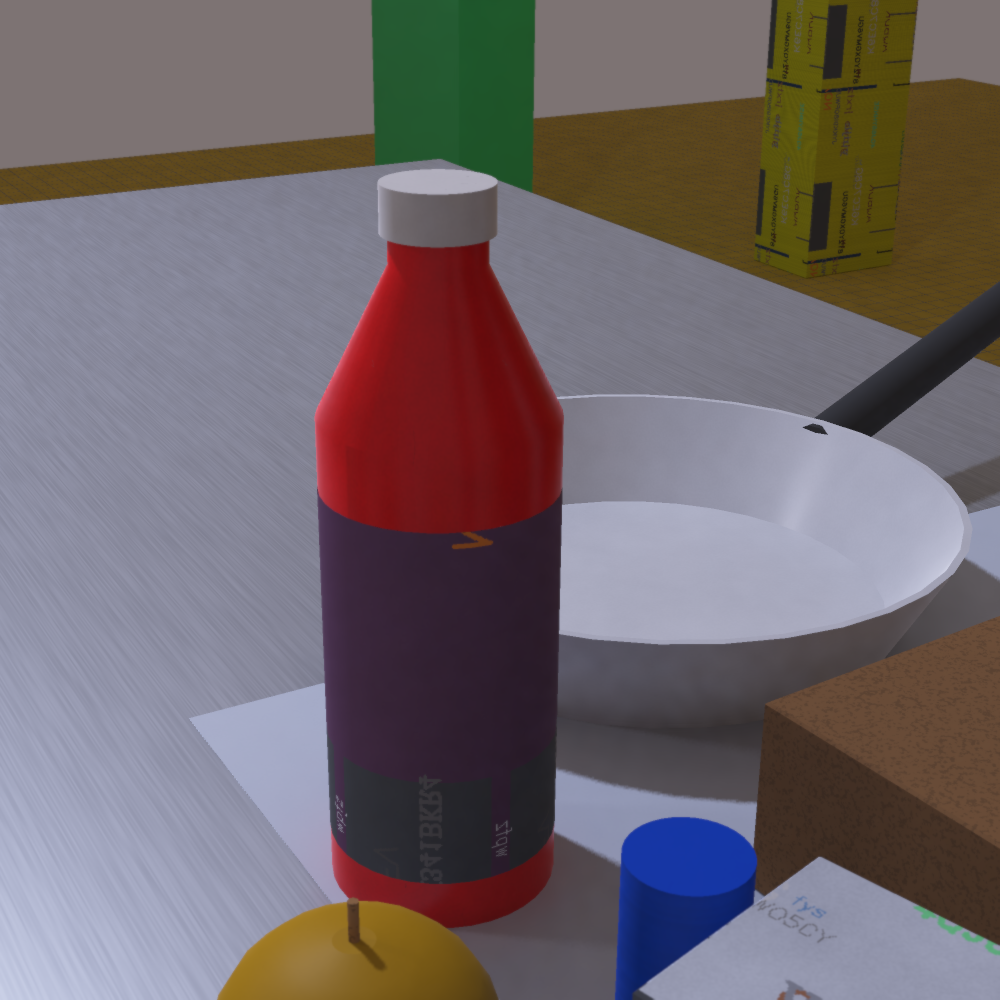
Is the pan at pixel x=748, y=542 less than 30 cm away from where the picture was taken? Yes or no? Answer: no
Report the depth value at pixel x=895, y=727. [cm] Answer: 44.0 cm
Could you estimate how far the bottle at pixel x=440, y=572 is from the camera (cm)? Answer: 41.5 cm
Tell me the distance from the viewpoint to pixel x=911, y=586. [cm] Answer: 62.1 cm
What's the straight distance from the bottle at pixel x=440, y=572 over to the pan at pixel x=748, y=542 (cm)? Answer: 30.0 cm
